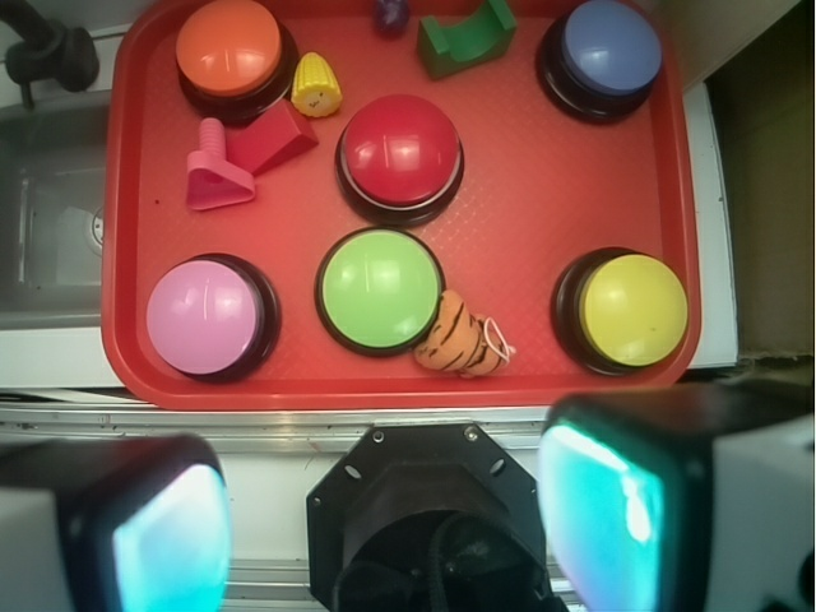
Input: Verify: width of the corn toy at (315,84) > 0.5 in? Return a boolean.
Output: true
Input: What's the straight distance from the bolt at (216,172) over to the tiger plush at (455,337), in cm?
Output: 17.8 cm
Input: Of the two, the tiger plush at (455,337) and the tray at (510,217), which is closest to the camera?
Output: the tiger plush
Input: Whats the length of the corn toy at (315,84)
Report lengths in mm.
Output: 40 mm
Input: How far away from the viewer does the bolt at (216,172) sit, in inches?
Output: 10.1 in
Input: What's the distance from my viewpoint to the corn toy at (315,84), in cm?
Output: 26.3 cm
